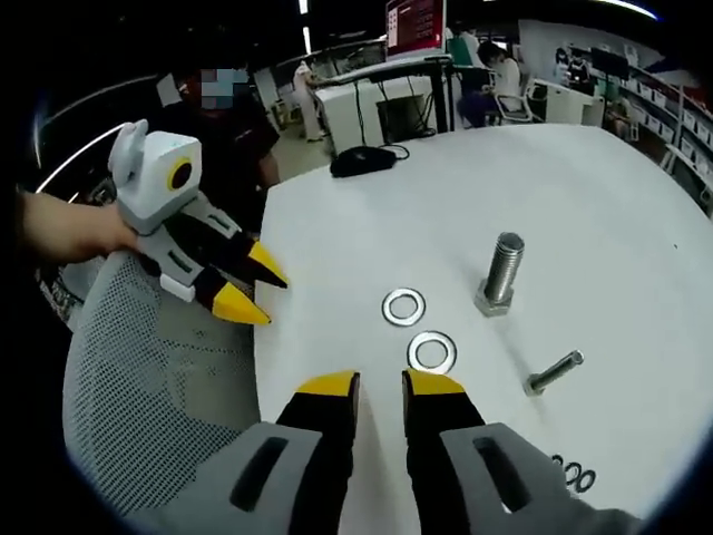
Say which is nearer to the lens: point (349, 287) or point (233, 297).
point (233, 297)
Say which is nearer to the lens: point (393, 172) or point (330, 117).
point (393, 172)
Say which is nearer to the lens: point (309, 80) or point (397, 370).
point (397, 370)
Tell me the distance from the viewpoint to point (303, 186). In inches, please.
15.3 inches
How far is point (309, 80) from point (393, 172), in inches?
131.9 inches
